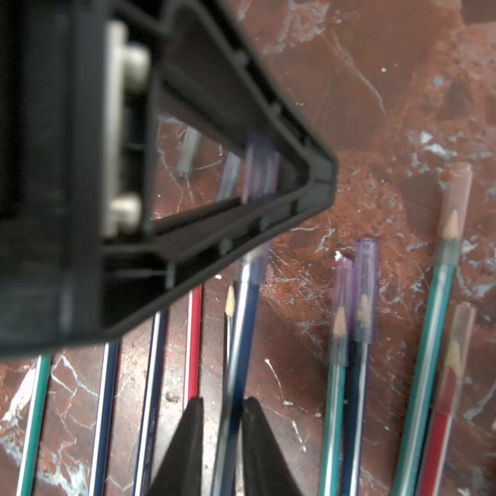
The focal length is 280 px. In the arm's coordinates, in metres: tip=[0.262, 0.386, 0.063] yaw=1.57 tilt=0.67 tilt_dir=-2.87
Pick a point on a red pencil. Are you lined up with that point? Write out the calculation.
Red pencil: at (194, 352)
Where the gripper would land if lowered vertically: (224, 407)
Gap right in the picture ~ -0.025 m
Gap up in the picture ~ 0.010 m
Picture right, in the arm's axes = (cos(yaw), sin(yaw)) = (cos(1.57), sin(1.57)) = (0.001, 1.000)
Picture up, in the arm's axes = (-sin(yaw), cos(yaw)) = (-1.000, 0.001)
Move = gap right * picture right + gap up * picture up = -0.025 * (0.001, 1.000) + 0.010 * (-1.000, 0.001) = (-0.010, -0.025) m
Target = tip + move = (0.262, 0.386) + (-0.010, -0.025) = (0.252, 0.361) m
Length of the move = sqrt((-0.010)**2 + (-0.025)**2) = 0.027 m
Lined up (within 0.02 m)? 0.027 >= 0.02, so no
